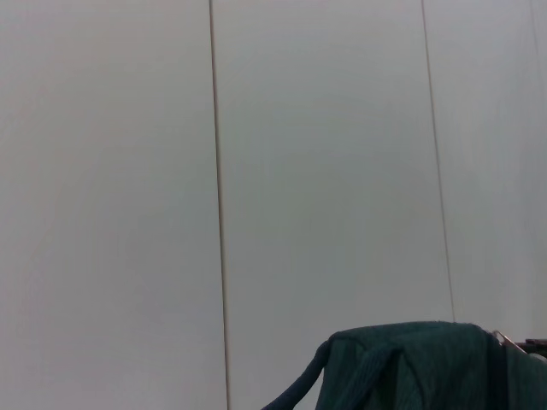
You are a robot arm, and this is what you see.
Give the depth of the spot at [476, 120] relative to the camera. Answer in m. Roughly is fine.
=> 0.84 m
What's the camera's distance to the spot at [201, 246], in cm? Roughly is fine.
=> 49 cm
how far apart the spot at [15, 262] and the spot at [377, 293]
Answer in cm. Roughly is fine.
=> 41 cm
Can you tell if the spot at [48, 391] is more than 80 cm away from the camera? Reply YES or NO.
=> NO
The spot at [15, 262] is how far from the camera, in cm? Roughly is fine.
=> 39 cm
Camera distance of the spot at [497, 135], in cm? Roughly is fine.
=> 88 cm
